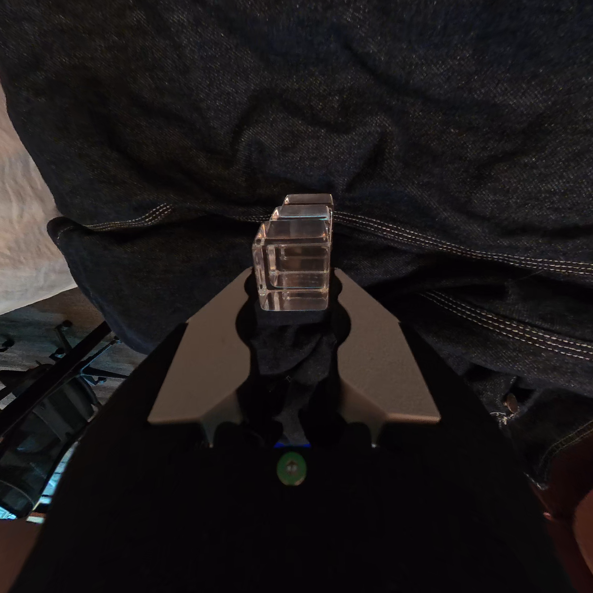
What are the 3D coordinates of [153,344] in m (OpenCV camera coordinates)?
(-0.158, 0.053, 0.274)

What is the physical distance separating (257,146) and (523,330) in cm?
21.0

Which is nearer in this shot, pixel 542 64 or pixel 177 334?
pixel 177 334

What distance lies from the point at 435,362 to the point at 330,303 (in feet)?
0.21

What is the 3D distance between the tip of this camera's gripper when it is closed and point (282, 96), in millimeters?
116

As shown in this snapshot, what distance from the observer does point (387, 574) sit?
0.123 feet

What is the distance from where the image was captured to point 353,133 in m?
0.16

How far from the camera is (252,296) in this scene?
12.7 centimetres

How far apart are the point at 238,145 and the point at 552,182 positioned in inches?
7.86

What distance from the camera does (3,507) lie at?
1.23 m

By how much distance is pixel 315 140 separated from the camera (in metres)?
0.17

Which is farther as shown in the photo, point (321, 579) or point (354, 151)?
point (354, 151)

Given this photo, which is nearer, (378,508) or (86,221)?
(378,508)

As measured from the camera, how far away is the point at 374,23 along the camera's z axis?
12.4 cm

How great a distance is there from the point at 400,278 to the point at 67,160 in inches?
10.53

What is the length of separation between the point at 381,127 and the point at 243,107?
0.09 metres

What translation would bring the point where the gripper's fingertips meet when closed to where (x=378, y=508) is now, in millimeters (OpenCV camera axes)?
(15, 53, -108)

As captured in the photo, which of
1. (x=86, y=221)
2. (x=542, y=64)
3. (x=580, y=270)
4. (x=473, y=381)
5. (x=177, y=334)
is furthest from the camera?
(x=473, y=381)

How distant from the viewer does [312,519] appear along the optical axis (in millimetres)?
43

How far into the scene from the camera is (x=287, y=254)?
12.0 centimetres

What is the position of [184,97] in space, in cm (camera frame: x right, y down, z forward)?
(-7.6, -13.5, 16.9)

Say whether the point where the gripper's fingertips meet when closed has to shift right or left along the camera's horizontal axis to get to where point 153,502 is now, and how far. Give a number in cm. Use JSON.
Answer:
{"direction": "left", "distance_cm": 2.5}

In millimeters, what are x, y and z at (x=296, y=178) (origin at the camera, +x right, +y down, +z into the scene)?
(0, -88, 185)

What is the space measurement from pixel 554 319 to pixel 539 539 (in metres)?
0.15

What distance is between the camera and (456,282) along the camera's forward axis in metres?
0.18

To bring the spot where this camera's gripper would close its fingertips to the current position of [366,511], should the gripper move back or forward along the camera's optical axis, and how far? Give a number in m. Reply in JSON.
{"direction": "back", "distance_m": 0.108}

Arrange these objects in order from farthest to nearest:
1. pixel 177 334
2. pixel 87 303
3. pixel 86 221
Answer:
pixel 87 303 > pixel 86 221 > pixel 177 334
